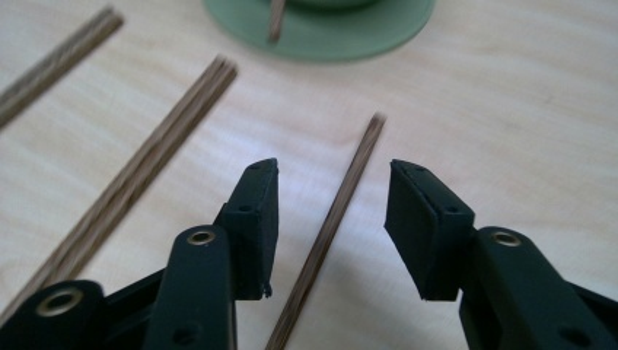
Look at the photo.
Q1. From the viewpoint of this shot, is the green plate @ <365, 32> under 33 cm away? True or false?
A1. true

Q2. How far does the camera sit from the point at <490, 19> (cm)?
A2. Around 20.8 cm.

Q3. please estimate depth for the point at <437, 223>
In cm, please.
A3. About 7.3 cm from the camera.

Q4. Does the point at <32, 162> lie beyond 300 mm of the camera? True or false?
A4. false

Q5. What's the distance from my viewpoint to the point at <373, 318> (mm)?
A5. The camera is 125 mm from the point at <373, 318>.

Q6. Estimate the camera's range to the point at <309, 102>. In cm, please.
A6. Close to 17.1 cm.

